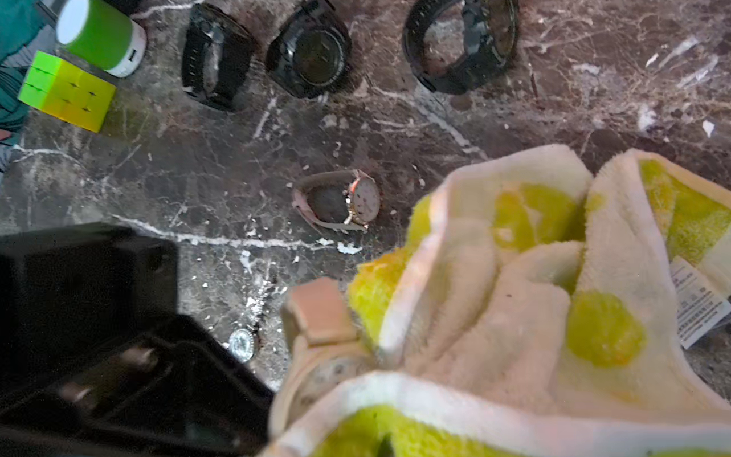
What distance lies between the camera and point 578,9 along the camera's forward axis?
23.6 centimetres

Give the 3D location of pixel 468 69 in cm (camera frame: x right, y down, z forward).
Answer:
(6.6, -9.3, 23.7)

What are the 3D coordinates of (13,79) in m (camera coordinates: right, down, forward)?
(-0.479, -0.191, 0.585)

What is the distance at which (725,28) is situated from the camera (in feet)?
0.64

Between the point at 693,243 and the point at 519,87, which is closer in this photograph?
the point at 693,243

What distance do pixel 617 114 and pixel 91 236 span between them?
258 millimetres

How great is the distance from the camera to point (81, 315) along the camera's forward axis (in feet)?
0.39

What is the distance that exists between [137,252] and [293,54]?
7.89 inches

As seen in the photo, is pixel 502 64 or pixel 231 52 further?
pixel 231 52

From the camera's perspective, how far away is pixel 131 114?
0.45 metres

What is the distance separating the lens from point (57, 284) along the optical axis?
0.11 m

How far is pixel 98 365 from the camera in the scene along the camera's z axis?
0.374 feet

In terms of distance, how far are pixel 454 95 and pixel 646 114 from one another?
0.393ft

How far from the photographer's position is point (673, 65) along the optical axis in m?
0.20

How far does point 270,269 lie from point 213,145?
13.7cm

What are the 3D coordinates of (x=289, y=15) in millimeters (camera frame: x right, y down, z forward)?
(-68, -182, 362)

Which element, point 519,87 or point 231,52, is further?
point 231,52

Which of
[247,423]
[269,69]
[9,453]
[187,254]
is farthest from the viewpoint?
[187,254]

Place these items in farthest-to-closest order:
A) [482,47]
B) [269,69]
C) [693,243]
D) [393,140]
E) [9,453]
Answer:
[269,69] → [393,140] → [482,47] → [693,243] → [9,453]

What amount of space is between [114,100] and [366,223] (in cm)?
37.1

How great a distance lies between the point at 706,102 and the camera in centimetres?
19.4

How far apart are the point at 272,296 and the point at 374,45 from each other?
204 mm

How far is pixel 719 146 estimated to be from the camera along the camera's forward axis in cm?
18.8
